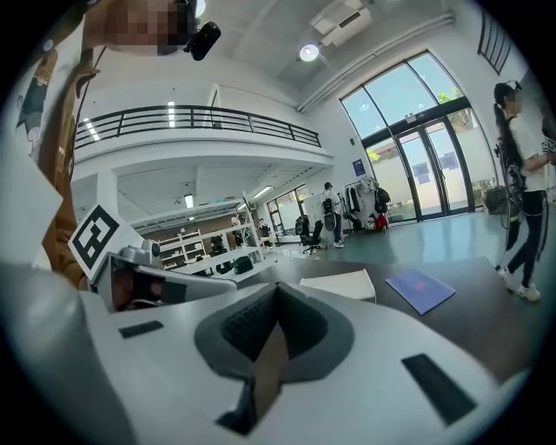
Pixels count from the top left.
Looking through the camera, the spot at pixel (379,298) is about 0.34 metres away.
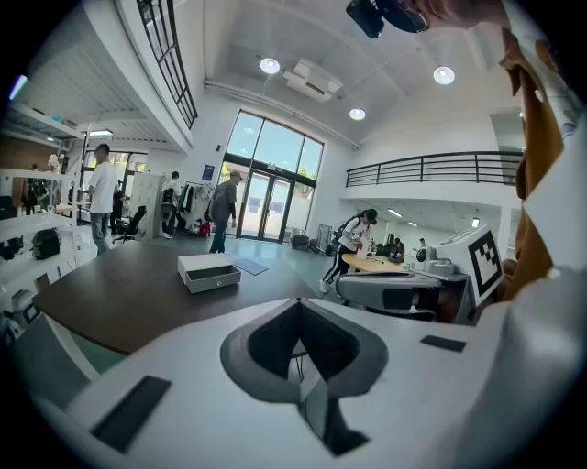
Looking through the camera, the spot at pixel (335,202) is about 5.61 metres away.
